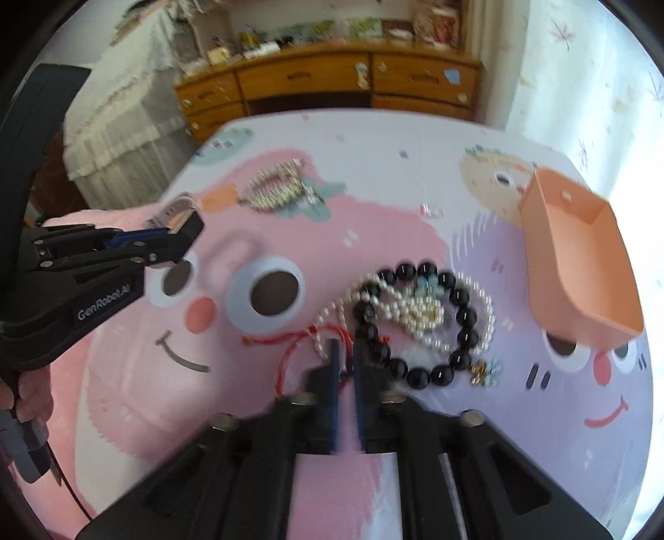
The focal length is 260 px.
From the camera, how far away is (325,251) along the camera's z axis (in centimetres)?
21.9

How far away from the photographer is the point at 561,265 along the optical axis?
189 millimetres

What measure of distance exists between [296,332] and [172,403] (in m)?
0.13

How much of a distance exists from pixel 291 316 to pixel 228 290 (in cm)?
6.7

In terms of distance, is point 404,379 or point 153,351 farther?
point 153,351

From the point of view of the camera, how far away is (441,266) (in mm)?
203

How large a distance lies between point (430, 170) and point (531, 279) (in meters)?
0.17

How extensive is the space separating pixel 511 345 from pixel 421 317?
79 millimetres

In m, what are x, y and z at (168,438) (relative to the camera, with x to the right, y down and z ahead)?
(-0.143, 0.128, 0.145)

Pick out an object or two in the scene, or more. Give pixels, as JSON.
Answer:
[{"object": "black bead bracelet", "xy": [419, 324]}, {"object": "orange box", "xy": [577, 258]}, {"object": "red cord bracelet", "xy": [299, 345]}]

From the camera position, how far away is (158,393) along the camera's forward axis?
0.540 feet

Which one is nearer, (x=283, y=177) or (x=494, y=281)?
(x=494, y=281)

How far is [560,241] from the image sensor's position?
0.20 meters

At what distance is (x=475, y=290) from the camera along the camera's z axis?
0.19 meters

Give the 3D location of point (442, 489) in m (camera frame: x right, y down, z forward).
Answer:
(0.022, 0.046, 0.040)

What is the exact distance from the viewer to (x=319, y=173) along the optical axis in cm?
27.7

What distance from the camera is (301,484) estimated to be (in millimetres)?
130
